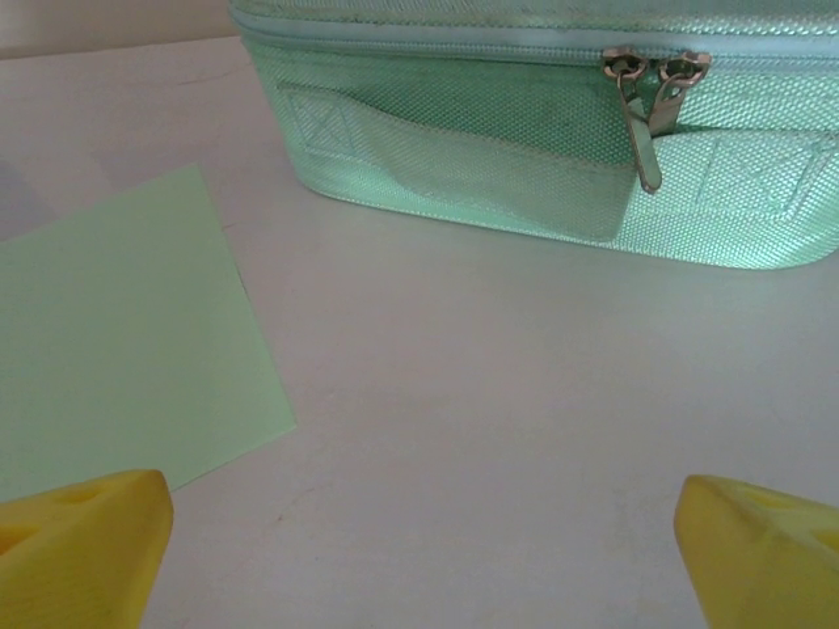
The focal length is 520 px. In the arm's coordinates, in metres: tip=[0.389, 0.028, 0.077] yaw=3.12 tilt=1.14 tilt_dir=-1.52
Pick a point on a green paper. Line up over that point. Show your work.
Green paper: at (138, 366)
Going straight down, the gripper lands at: (457, 576)
Offset right in the image ~ -0.128 m
Offset up in the image ~ 0.080 m
Image right, in the arm's axes = (cos(yaw), sin(yaw)) = (cos(3.12), sin(3.12)) = (-1.000, 0.022)
Image up, in the arm's axes = (-sin(yaw), cos(yaw)) = (-0.022, -1.000)
Move = offset right * image right + offset up * image up = -0.128 * (-1.000, 0.022) + 0.080 * (-0.022, -1.000) = (0.126, -0.083) m
Goal = tip + move = (0.389, 0.028) + (0.126, -0.083) = (0.515, -0.055) m
Length of the move = sqrt(0.126**2 + (-0.083)**2) = 0.151 m
Lined up to begin with (within 0.02 m)? 0.151 >= 0.02, so no
